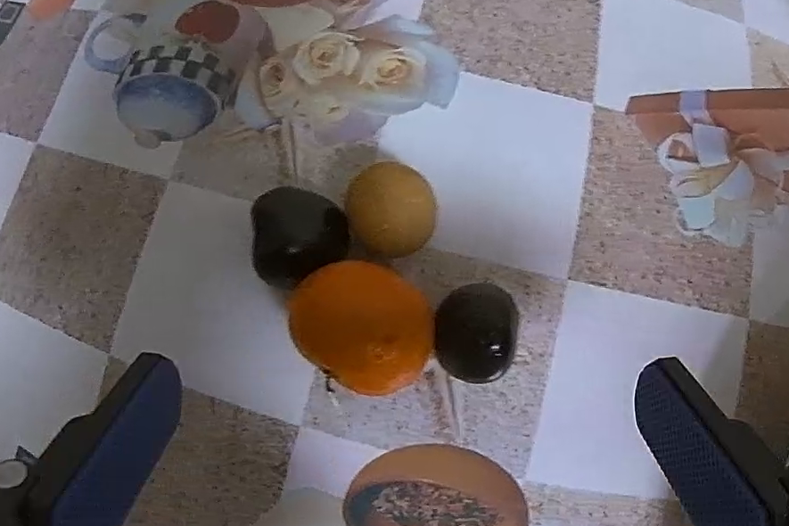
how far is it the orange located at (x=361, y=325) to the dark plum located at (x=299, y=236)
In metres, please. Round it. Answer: roughly 0.03 m
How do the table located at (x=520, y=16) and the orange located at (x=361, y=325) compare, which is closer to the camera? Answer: The orange is closer.
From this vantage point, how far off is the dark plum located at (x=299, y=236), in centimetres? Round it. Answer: Its depth is about 14 cm.
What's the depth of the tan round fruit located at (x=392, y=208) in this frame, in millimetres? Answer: It's 147 mm away.
